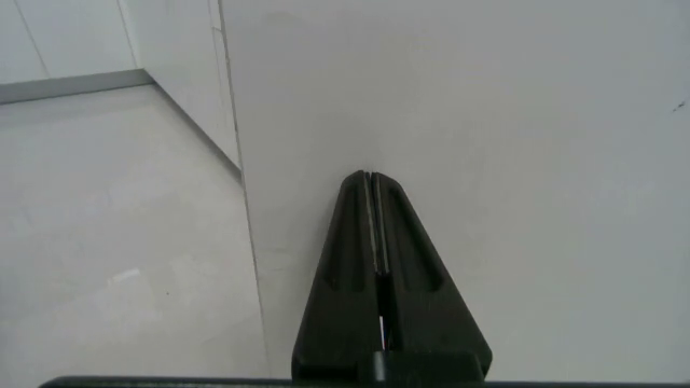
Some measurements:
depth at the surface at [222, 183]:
1.382 metres
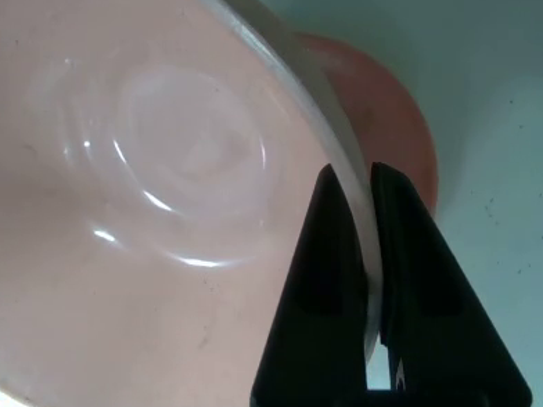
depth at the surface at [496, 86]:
0.242 metres
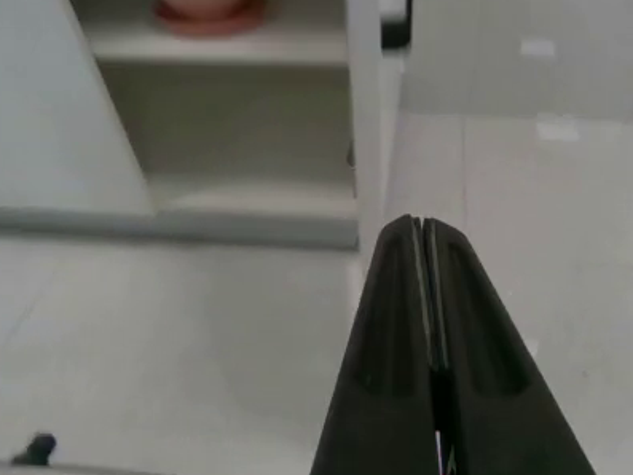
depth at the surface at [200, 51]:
0.762 metres
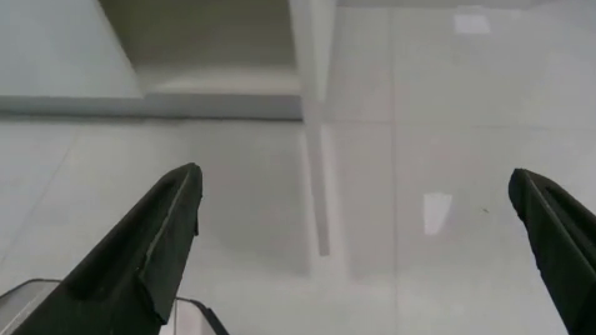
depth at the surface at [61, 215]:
0.921 metres
